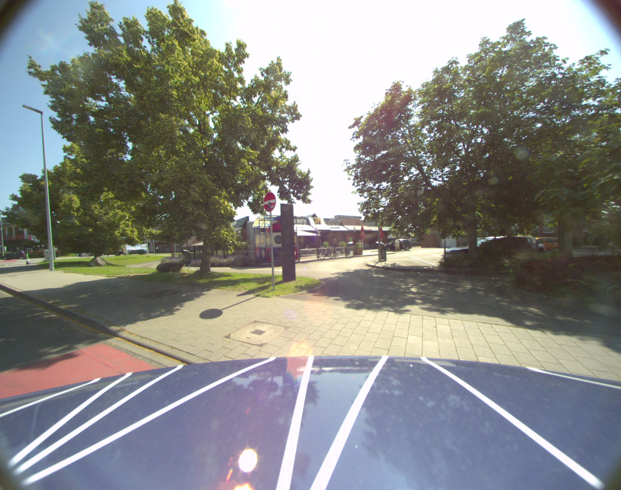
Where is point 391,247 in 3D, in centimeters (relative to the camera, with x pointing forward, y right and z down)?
(3174, 1156, 2)

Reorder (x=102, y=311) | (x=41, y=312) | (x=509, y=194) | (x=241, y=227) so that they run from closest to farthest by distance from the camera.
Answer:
(x=102, y=311) → (x=41, y=312) → (x=509, y=194) → (x=241, y=227)

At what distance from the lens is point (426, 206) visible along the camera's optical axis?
477 inches

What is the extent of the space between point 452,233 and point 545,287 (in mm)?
8502

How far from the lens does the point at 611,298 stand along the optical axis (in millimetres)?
3970

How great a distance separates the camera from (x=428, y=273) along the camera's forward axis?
1152 cm

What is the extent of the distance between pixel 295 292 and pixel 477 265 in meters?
9.51

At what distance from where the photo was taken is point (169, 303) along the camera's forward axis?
5.80m

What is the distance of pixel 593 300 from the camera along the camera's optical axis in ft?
14.3

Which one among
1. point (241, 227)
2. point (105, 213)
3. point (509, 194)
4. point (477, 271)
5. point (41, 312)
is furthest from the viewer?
point (241, 227)

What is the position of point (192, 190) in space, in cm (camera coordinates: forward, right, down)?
(597, -327, -156)

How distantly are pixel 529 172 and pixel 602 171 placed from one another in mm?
3552

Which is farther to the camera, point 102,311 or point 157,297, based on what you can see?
point 157,297

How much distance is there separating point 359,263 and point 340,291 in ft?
32.8

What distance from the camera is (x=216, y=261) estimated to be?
715 inches

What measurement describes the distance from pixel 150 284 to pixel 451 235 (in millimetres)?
14486

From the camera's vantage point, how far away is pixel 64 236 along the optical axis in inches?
672

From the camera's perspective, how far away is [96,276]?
1134 cm

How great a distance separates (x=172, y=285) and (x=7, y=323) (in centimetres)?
361

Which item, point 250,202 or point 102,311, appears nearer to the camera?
point 102,311

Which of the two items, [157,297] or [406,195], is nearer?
[157,297]

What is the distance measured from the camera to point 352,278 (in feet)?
32.9

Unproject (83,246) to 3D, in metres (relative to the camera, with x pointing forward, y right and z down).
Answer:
(18.98, -19.85, -0.11)
